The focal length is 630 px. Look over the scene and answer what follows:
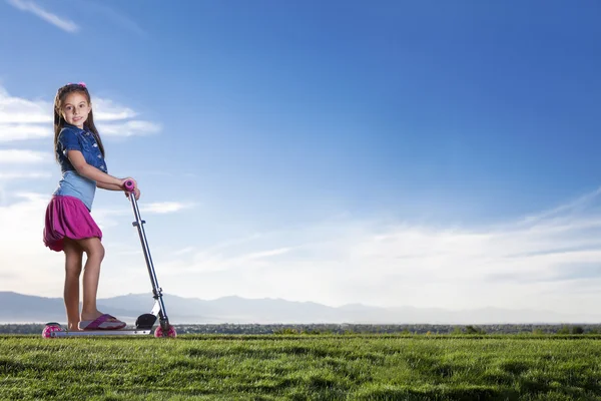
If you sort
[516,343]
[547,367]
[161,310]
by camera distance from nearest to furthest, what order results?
[161,310], [547,367], [516,343]

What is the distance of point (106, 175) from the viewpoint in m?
8.88

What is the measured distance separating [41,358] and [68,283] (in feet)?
4.05

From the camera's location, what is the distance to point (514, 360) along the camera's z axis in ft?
33.3

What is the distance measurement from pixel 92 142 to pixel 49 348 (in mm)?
3462

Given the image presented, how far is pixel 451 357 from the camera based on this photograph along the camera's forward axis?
1025cm

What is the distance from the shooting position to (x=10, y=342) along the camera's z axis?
36.4 ft

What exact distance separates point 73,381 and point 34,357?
1.26m

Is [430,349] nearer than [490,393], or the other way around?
[490,393]

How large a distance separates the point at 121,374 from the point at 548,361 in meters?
6.78

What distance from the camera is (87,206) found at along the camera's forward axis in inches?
358

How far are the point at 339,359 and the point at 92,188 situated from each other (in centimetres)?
455

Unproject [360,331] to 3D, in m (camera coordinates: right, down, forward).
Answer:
(1.84, 4.03, 19.48)

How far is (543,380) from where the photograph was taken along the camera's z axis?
949 cm

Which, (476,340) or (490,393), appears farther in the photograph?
(476,340)

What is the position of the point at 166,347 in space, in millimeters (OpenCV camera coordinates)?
(-2150, 2359, 10156)

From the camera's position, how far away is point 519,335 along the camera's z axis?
57.5 feet

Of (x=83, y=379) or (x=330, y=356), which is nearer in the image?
(x=83, y=379)

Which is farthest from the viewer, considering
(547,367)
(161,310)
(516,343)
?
(516,343)

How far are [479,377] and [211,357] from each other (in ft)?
13.3

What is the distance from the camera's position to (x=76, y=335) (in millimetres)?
8750

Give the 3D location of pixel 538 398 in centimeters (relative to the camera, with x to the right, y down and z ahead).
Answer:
(333, 277, 884)

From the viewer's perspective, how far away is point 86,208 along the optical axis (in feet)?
29.7
